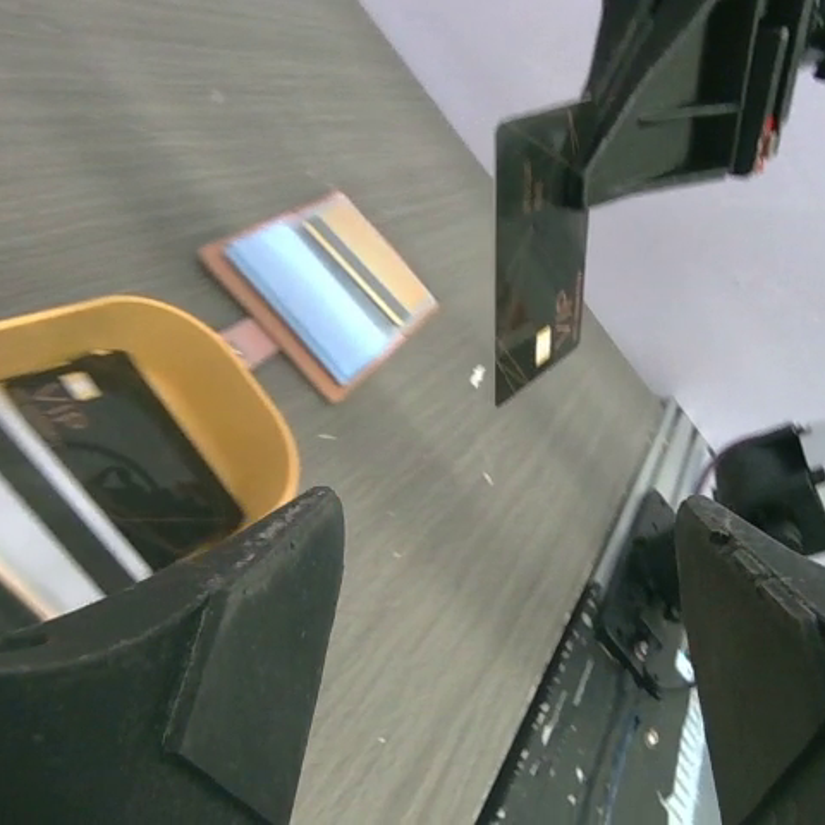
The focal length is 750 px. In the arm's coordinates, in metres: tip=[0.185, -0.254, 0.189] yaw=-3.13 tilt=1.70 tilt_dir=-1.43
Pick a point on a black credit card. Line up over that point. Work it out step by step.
Black credit card: pixel (91, 404)
Where the gripper would land: (113, 785)
Error right in the picture: about -0.067 m
Error up in the picture: about 0.111 m
Picture right, in the arm's axes = (cos(yaw), sin(yaw)) = (cos(-3.13), sin(-3.13)) = (-1.000, -0.012)
Picture up, in the arm's axes = (-sin(yaw), cos(yaw)) = (0.012, -1.000)
Move = error right * picture right + error up * picture up = -0.067 * (-1.000, -0.012) + 0.111 * (0.012, -1.000) = (0.068, -0.110) m
New position = tip + move = (0.185, -0.254) + (0.068, -0.110) = (0.253, -0.364) m
Distance to move = sqrt(0.068^2 + (-0.110)^2) = 0.129 m
Already lined up (within 0.02 m)? 0.129 >= 0.02, so no
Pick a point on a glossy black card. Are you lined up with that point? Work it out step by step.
Glossy black card: pixel (542, 231)
Where the gripper would land: (113, 785)
Error right in the picture: about -0.001 m
Error up in the picture: about 0.101 m
Picture right, in the arm's axes = (cos(yaw), sin(yaw)) = (cos(-3.13), sin(-3.13)) = (-1.000, -0.012)
Picture up, in the arm's axes = (-sin(yaw), cos(yaw)) = (0.012, -1.000)
Move = error right * picture right + error up * picture up = -0.001 * (-1.000, -0.012) + 0.101 * (0.012, -1.000) = (0.002, -0.101) m
New position = tip + move = (0.185, -0.254) + (0.002, -0.101) = (0.187, -0.355) m
Distance to move = sqrt(0.002^2 + (-0.101)^2) = 0.101 m
Lined up (within 0.02 m)? 0.101 >= 0.02, so no
